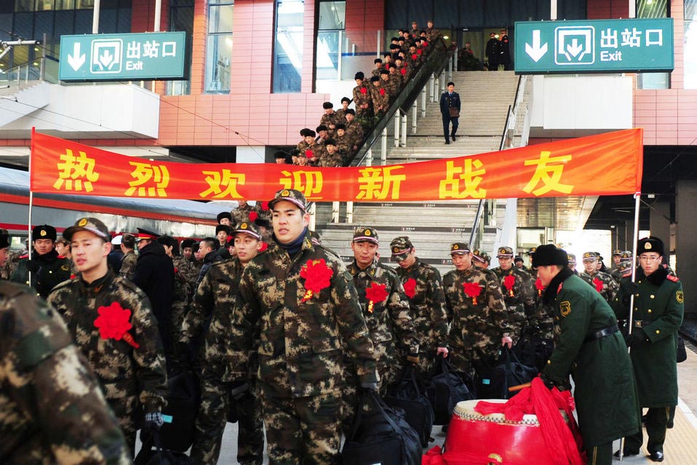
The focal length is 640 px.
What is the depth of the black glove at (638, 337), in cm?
569.1
